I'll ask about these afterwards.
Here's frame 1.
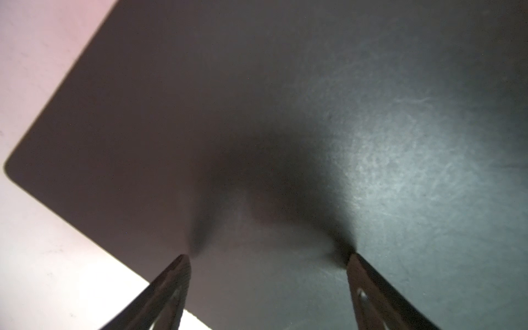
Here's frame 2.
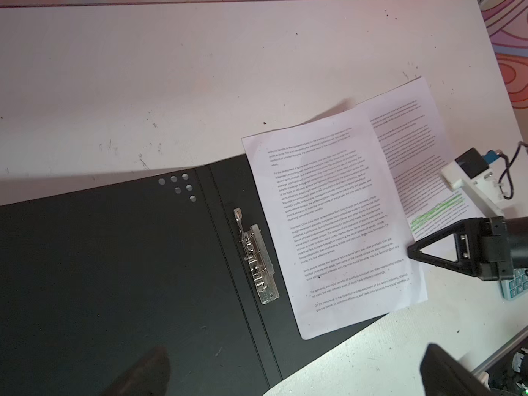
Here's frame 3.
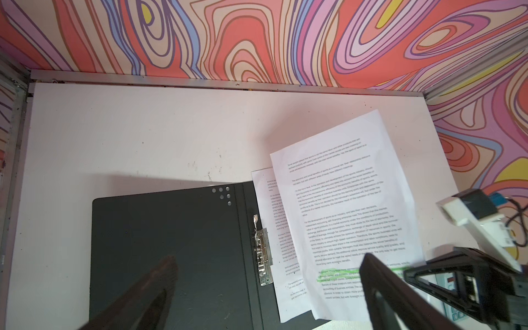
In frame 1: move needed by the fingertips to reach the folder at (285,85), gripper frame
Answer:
0.3 inches right, then 3.2 inches up, then 0.5 inches forward
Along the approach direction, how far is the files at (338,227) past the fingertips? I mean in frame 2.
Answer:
12.1 inches
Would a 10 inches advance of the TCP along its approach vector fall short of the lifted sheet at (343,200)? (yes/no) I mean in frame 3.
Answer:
no
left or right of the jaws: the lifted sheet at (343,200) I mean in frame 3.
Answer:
right
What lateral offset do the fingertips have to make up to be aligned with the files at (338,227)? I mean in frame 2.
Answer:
3.3 inches right
